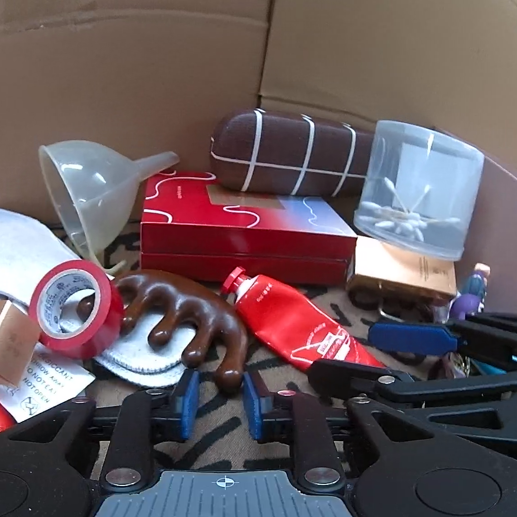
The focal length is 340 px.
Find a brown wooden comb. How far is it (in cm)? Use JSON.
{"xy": [181, 316], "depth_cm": 18.3}
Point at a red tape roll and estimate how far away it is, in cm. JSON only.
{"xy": [77, 306], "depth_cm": 16.7}
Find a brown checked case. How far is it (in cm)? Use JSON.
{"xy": [291, 153], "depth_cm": 22.0}
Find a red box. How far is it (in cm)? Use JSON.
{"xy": [235, 234], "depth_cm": 20.1}
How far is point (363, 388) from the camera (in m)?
0.14
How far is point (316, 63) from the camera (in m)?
0.22
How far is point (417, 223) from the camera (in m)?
0.21
